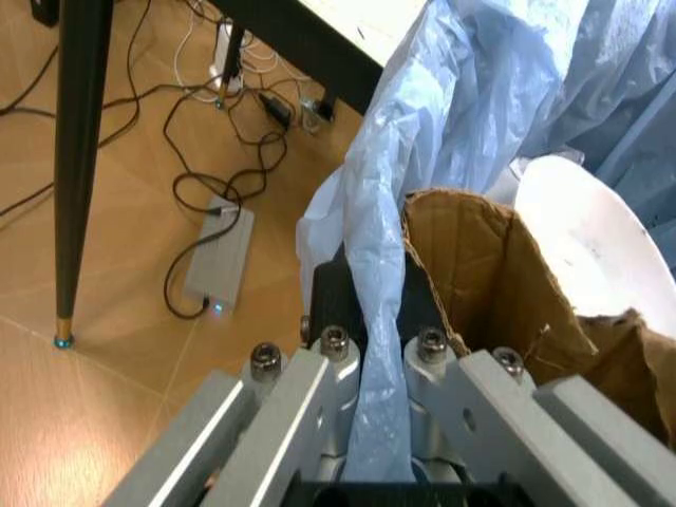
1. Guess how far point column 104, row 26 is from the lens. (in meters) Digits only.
0.39
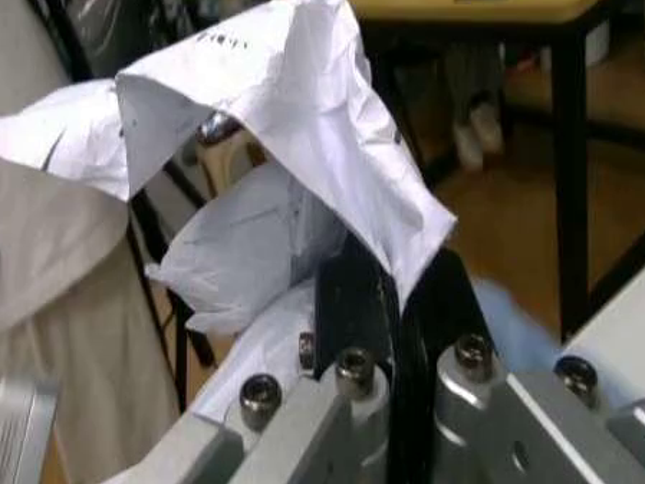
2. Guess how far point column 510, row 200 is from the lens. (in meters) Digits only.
1.88
